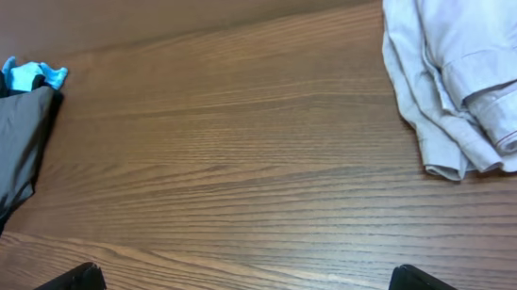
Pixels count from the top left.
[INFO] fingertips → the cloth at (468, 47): 32 centimeters
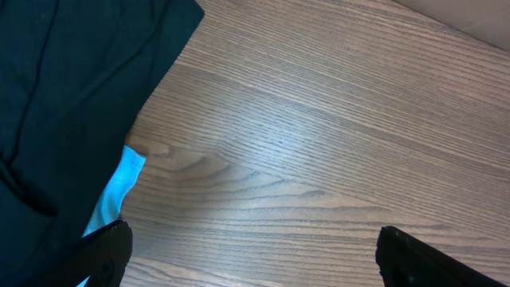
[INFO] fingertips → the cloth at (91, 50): 25 centimeters
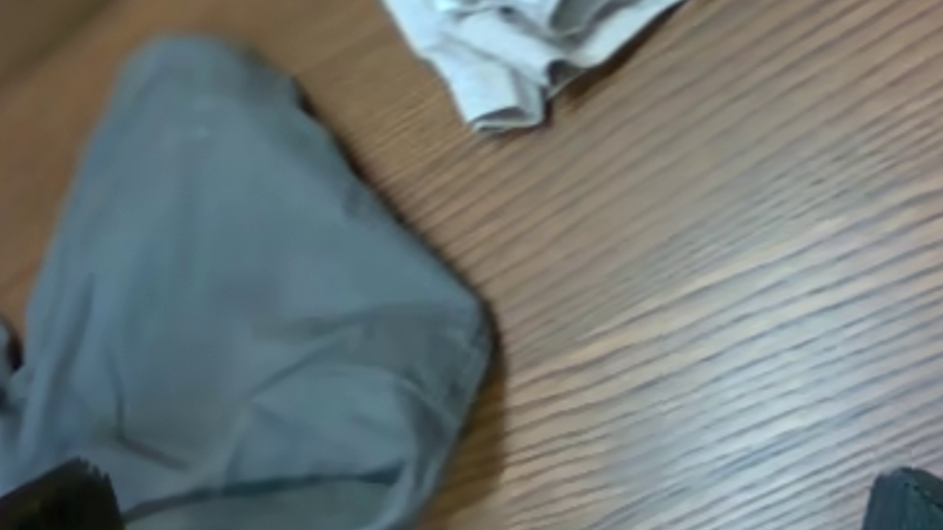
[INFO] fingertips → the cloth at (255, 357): 38 centimeters
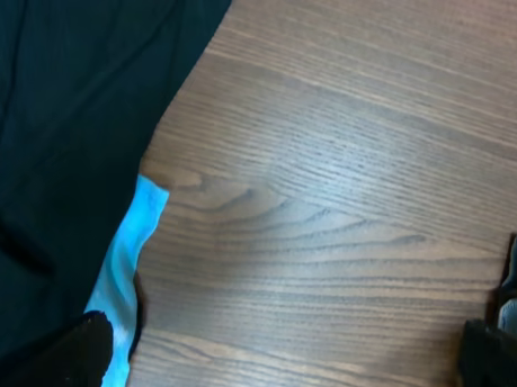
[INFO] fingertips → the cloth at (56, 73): 24 centimeters
